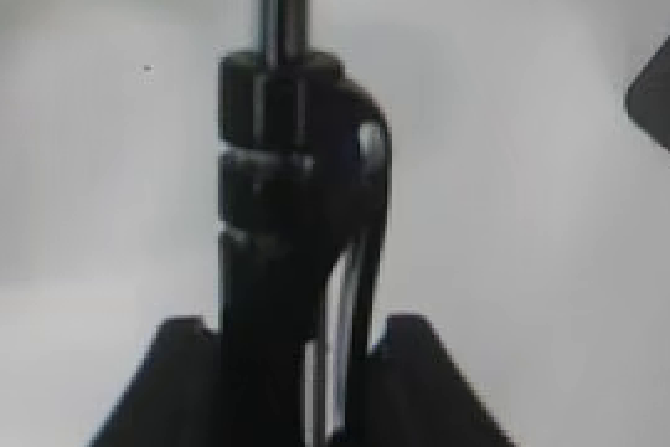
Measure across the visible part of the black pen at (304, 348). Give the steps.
Real size ≈ 1.3 cm
Edges: (219, 346), (371, 350)
Size in the image = √((371 - 219)² + (350 - 346)²) = 152 px
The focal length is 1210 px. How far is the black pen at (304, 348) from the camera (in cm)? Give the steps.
Depth = focal length × real size / size in the image = 1210 × 1.3 / 152 = 10.3 cm
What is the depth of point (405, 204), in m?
0.261
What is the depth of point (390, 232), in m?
0.260
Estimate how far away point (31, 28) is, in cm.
26.6
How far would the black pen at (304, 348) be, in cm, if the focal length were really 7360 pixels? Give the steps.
Depth = focal length × real size / size in the image = 7360 × 1.3 / 152 = 62.9 cm
